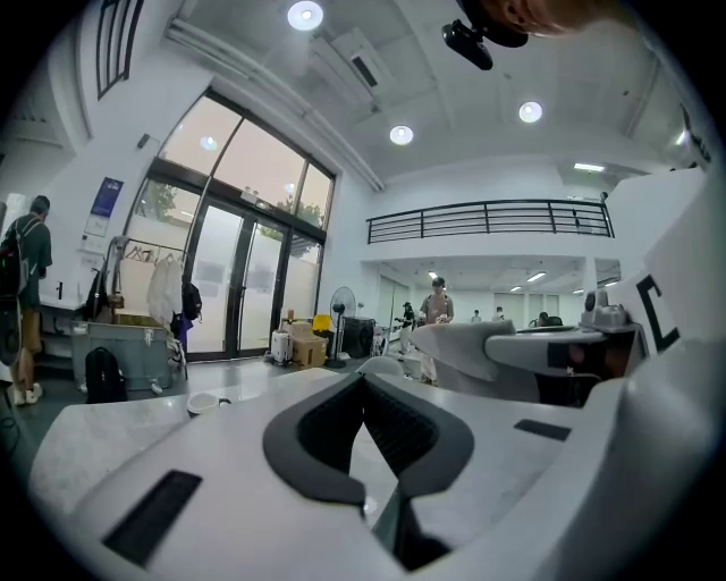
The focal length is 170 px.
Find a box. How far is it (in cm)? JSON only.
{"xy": [309, 352], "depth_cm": 256.1}
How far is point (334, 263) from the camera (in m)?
3.728
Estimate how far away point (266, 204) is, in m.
2.586
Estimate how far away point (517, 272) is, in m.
3.421
